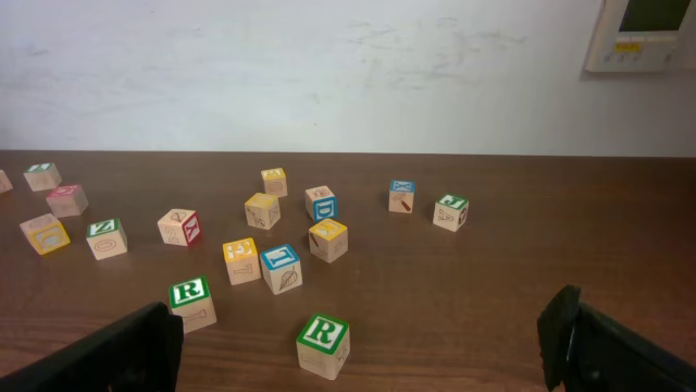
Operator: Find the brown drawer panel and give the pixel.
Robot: I'd need a view that shows the brown drawer panel, and this one doesn't.
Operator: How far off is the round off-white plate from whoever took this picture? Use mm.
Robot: There isn't a round off-white plate in this view.
